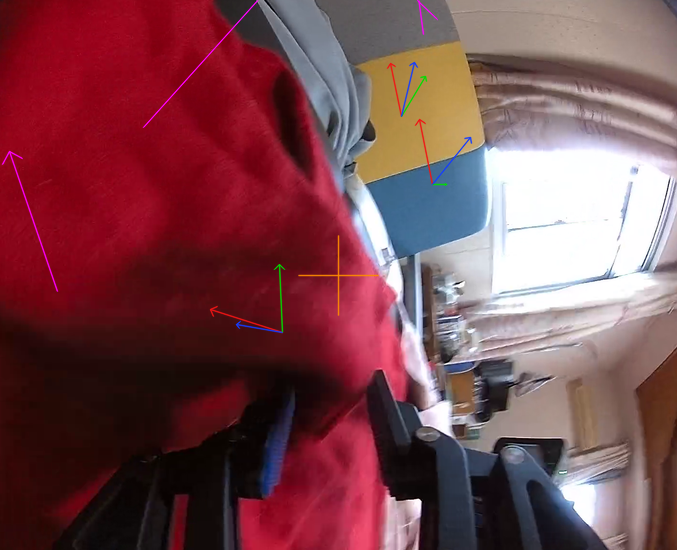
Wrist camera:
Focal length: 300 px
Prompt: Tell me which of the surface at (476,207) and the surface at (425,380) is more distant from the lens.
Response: I'd go with the surface at (476,207).

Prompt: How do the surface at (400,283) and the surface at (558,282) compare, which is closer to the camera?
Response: The surface at (400,283), by the look of it.

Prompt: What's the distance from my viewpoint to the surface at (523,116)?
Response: Approximately 80.2 cm.

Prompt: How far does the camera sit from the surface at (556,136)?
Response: 78.5 cm or so.

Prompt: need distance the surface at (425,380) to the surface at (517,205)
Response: That's roughly 123.2 cm.

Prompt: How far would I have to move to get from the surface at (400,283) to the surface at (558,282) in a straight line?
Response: It comes to 141.8 cm.

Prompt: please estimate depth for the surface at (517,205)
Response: Depth: 132.1 cm.

